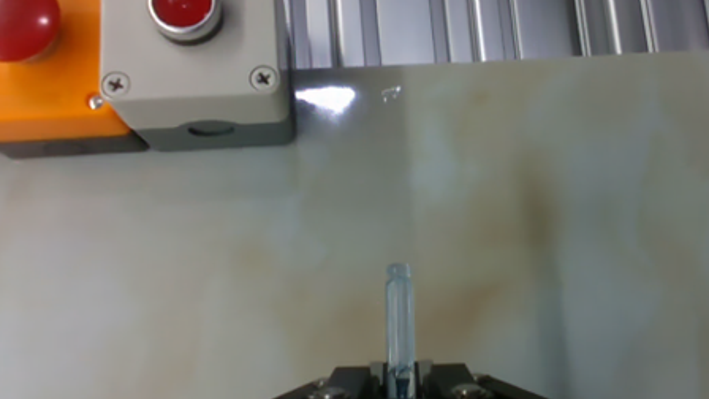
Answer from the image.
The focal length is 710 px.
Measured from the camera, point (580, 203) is 38.3 cm away.
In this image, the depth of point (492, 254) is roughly 37.8 cm.
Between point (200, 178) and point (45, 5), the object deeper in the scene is point (200, 178).
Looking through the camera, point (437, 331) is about 37.0 cm away.
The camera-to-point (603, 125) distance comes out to 39.1 cm.
